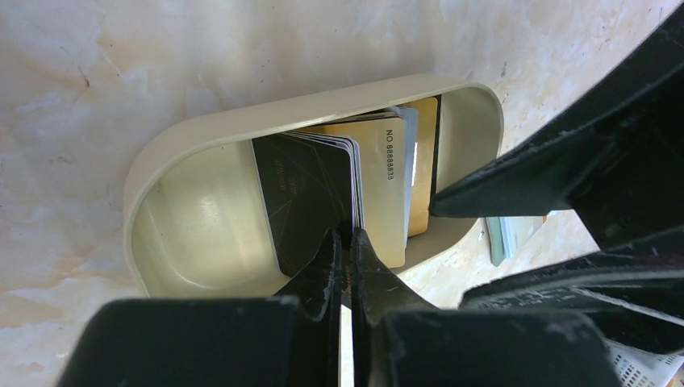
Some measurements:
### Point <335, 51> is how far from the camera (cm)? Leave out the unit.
16.9

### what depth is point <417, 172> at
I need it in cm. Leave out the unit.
19.1

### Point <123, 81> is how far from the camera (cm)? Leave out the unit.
12.9

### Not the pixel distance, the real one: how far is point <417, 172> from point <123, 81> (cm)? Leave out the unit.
14.0

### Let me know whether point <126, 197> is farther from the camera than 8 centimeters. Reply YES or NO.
YES

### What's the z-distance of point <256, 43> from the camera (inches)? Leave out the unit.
5.8

